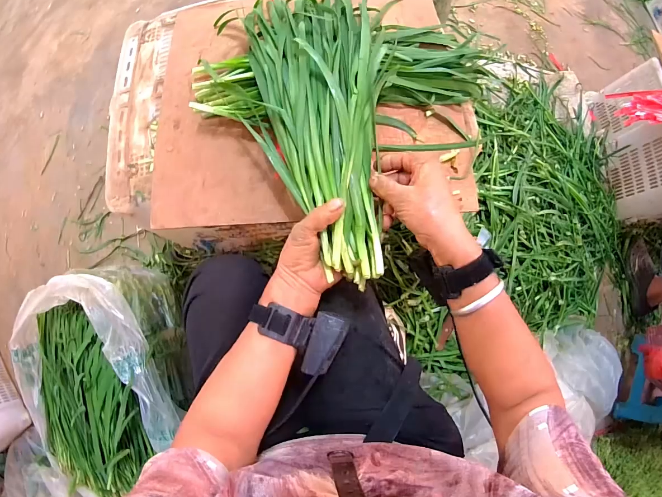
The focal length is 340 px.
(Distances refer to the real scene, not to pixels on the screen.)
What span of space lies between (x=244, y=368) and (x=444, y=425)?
281 mm

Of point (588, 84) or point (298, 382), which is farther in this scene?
point (588, 84)

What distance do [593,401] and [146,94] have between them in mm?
1116

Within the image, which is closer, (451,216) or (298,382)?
(451,216)

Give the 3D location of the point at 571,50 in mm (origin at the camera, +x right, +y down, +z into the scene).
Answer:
(895, -706, 871)

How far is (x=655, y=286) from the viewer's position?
0.683 metres

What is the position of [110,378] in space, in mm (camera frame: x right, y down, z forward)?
(-415, 255, 519)

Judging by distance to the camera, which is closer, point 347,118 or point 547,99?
point 347,118

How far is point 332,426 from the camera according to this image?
15.71 inches

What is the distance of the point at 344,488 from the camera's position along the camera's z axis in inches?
8.68

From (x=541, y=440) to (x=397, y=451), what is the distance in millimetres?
125

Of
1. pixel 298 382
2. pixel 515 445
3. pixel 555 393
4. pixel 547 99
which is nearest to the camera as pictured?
pixel 515 445

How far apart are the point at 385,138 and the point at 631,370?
3.701 feet

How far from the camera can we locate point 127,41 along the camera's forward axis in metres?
0.456

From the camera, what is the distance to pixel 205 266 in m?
0.374

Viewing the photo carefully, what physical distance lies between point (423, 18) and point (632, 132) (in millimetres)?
713

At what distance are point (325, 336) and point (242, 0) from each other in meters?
0.545

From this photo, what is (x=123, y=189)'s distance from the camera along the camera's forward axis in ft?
1.424

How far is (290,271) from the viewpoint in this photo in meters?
0.358

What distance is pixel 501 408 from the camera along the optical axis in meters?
0.293

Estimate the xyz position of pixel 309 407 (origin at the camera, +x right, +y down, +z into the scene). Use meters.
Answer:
(-0.028, 0.209, 0.416)

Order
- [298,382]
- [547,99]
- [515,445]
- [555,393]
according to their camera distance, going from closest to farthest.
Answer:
1. [515,445]
2. [555,393]
3. [298,382]
4. [547,99]

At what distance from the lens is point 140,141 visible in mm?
441
